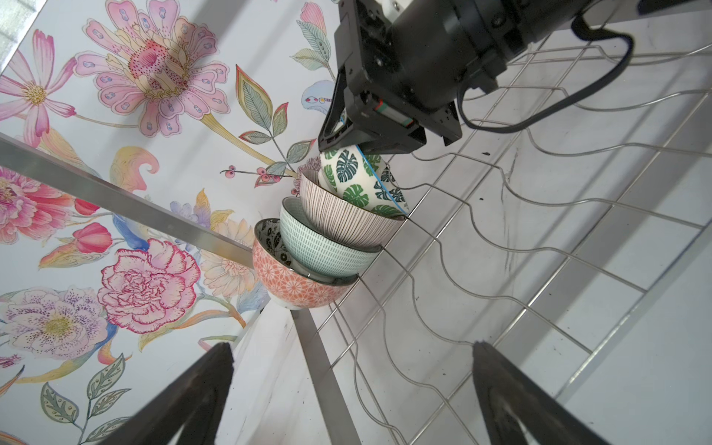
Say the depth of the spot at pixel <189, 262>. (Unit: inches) The distance between the lens and the spot at pixel <189, 262> is 16.2 inches.
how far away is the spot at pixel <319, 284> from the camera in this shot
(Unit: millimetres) The distance from the camera to the spot at pixel <319, 284> is 216 millimetres.
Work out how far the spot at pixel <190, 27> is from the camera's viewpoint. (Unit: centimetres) The distance between the lens and the spot at pixel <190, 27> is 31.1 centimetres.
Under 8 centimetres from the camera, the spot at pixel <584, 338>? no
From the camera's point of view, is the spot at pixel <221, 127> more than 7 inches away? yes
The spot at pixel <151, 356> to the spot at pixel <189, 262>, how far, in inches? The spot at pixel <189, 262> lies at a distance from the spot at pixel <151, 356> of about 7.1 inches.
